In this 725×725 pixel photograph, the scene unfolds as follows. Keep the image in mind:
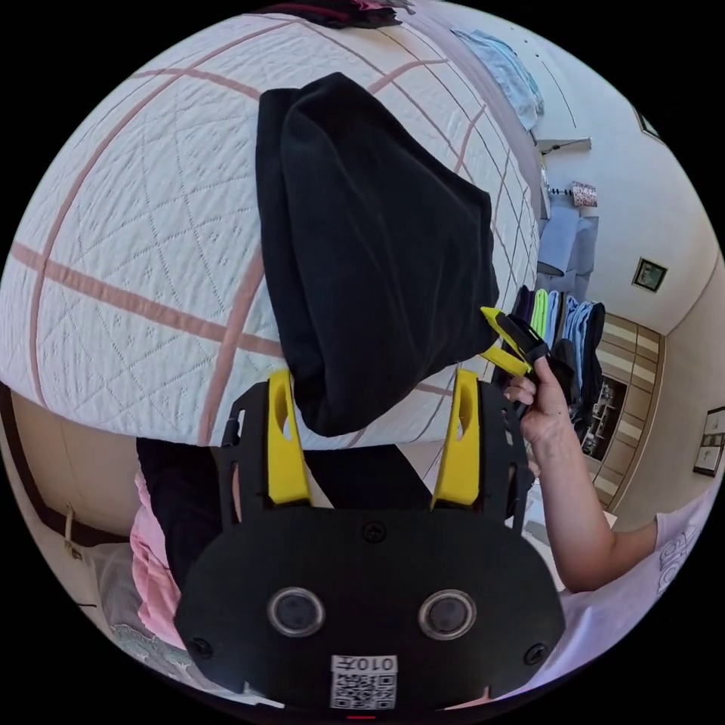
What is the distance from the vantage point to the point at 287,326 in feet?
0.432

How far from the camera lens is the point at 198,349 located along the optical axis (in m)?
0.114

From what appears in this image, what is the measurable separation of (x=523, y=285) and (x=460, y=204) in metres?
0.537

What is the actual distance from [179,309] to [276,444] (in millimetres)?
107

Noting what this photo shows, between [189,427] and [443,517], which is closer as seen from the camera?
[443,517]

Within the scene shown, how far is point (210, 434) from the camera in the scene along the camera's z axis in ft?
0.466

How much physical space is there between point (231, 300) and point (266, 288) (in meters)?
0.025

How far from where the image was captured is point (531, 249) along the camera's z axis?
22.40 inches

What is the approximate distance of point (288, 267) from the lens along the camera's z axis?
0.117 m

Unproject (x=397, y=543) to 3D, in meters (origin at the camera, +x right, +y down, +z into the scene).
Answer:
(0.008, 0.045, 0.043)

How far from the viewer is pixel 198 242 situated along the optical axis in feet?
0.297

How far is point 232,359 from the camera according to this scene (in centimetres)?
13.2

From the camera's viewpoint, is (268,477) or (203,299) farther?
(203,299)

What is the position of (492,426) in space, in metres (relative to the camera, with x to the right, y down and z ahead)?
(0.054, 0.024, 0.079)

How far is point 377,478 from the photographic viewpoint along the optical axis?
0.324 meters

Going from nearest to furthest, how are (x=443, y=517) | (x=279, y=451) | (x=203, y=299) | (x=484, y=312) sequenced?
1. (x=443, y=517)
2. (x=279, y=451)
3. (x=203, y=299)
4. (x=484, y=312)

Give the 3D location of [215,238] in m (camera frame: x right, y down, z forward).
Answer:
(-0.093, -0.082, 0.097)

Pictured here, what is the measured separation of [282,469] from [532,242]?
981mm

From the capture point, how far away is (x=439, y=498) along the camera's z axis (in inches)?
2.37

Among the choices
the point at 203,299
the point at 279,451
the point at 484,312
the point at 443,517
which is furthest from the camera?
the point at 484,312

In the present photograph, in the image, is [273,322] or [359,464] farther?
[359,464]

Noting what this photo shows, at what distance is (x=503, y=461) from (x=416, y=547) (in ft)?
0.156
